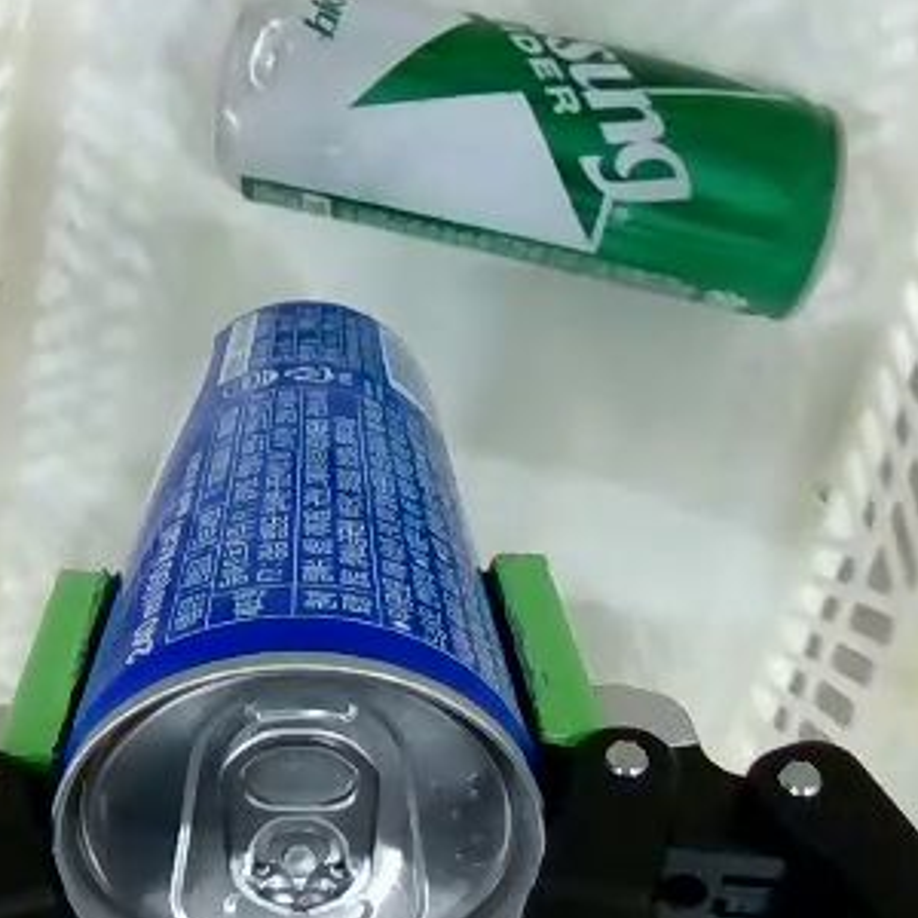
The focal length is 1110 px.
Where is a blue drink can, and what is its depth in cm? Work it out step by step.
Pixel: (310, 552)
Opposite edges: (96, 650), (503, 650)
Span in the image = 503 − 96 = 407 px
Physical span ≈ 4.4 cm
Distance from the camera = focal length × physical span ÷ span in the image = 1110 × 4.4 ÷ 407 = 12.0 cm
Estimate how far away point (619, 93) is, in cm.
22.2
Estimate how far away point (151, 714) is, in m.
0.10
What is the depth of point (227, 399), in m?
0.18
